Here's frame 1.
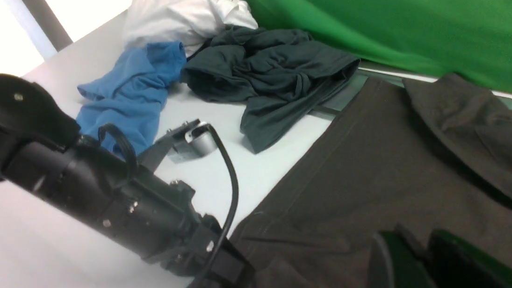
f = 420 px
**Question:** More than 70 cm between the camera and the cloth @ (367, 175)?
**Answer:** no

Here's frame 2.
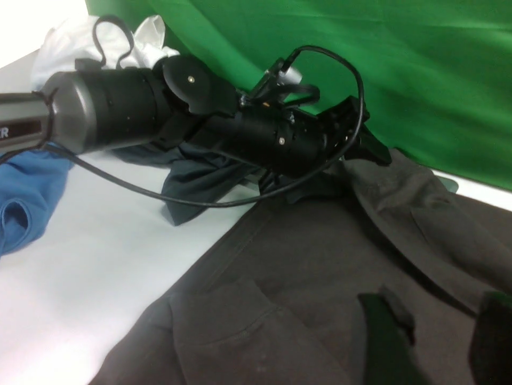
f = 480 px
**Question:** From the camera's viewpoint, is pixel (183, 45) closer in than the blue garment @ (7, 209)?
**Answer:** no

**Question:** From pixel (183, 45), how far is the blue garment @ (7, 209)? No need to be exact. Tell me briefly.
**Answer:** That's roughly 33 cm.

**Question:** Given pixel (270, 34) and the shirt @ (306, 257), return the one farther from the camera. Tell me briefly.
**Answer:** That's pixel (270, 34).

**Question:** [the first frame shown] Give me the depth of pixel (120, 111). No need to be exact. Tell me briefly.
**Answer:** 62 cm.

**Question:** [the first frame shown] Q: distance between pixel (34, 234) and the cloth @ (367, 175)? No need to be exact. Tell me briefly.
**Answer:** Roughly 42 cm.

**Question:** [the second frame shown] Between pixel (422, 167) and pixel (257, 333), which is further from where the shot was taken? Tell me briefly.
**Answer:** It would be pixel (422, 167).

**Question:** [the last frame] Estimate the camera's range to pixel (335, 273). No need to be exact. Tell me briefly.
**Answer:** Roughly 47 cm.

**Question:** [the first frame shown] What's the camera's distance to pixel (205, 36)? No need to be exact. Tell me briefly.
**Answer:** Pixel (205, 36) sits about 68 cm away.

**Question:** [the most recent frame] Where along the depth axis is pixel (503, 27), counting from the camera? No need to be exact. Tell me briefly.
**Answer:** Maybe 46 cm.

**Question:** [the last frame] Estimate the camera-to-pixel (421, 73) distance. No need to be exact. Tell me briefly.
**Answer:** Looks like 53 cm.

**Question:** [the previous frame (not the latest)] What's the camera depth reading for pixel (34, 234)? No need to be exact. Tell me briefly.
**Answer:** It's 54 cm away.

